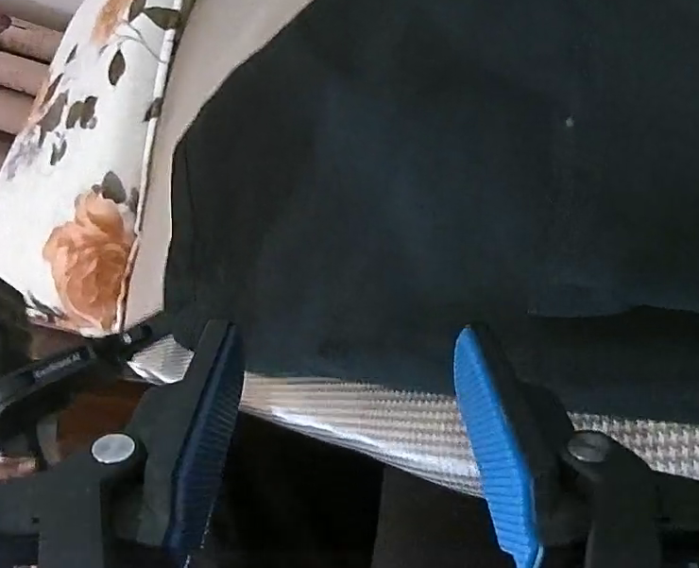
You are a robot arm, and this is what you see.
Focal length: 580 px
Operator: What's the z-distance of the spot at 387,137 from the camera? Roughly is fine.
Robot: That's 225 millimetres.
Operator: Please report the distance between the lens and the spot at 202,496. Roughly is fine.
Robot: Estimated at 84 millimetres.
Operator: Now find how far the spot at 202,496 is from the spot at 119,62. Roughly is fine.
Robot: It comes to 767 millimetres.
Operator: How far from the spot at 548,272 is the spot at 604,488? Roughly is fine.
Robot: The distance is about 90 millimetres.
